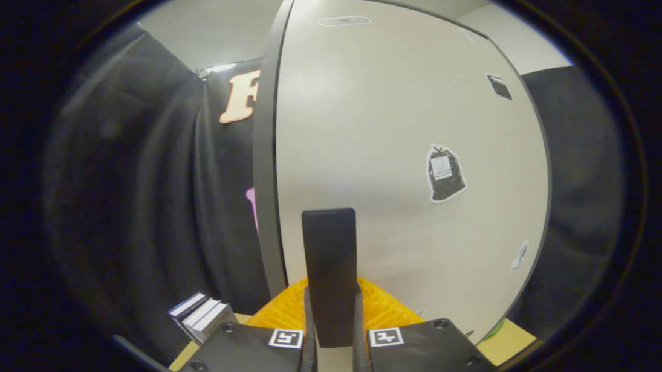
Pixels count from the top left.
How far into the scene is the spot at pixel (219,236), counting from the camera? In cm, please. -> 64.3 cm
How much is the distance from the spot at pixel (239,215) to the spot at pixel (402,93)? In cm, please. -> 66.2 cm
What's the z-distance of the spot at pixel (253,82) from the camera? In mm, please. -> 679 mm
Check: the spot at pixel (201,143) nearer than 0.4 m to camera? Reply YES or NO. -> NO
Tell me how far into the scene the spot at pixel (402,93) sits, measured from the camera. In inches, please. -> 5.6 in
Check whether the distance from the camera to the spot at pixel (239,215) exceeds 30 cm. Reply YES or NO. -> YES
